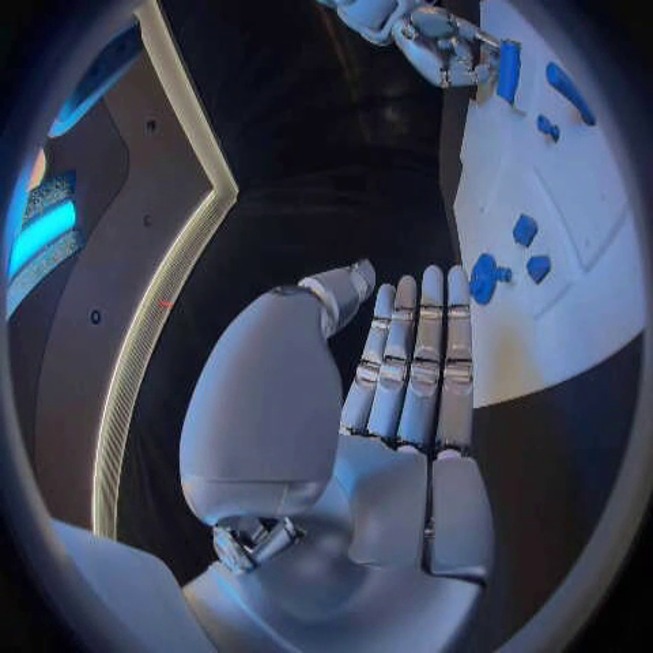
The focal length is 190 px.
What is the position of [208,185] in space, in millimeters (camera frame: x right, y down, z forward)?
(-1193, -1130, 1405)

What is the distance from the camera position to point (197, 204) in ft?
4.416

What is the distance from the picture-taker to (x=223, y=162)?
56.05 inches

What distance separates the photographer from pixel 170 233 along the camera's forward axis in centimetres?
118.0

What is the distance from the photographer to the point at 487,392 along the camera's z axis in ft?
0.597

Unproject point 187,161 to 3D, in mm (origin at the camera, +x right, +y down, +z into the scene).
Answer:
(-1352, -1271, 1174)

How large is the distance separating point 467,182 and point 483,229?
112 mm

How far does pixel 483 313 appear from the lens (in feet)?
0.681

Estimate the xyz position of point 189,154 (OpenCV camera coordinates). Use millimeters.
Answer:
(-1336, -1333, 1171)

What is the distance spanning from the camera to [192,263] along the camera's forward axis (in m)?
1.281

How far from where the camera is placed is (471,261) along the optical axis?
0.830 feet

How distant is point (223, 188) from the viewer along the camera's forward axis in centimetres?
148.5

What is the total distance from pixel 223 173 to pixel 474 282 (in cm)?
215.5

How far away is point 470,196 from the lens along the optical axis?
245 mm
